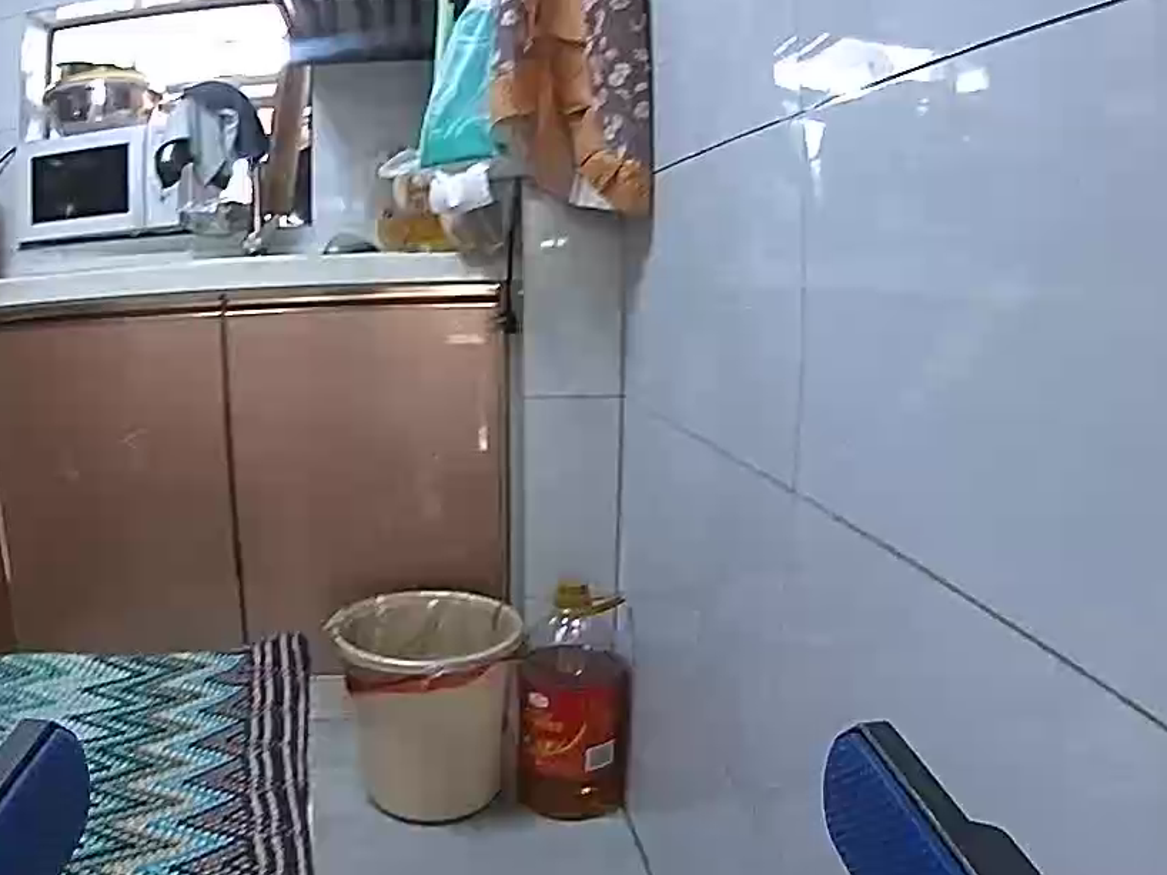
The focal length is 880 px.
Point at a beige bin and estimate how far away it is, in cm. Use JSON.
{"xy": [428, 693], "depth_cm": 115.4}
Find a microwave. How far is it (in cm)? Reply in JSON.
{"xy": [96, 183], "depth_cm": 180.1}
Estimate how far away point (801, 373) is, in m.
0.646
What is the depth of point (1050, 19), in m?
0.306
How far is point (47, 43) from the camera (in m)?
1.807
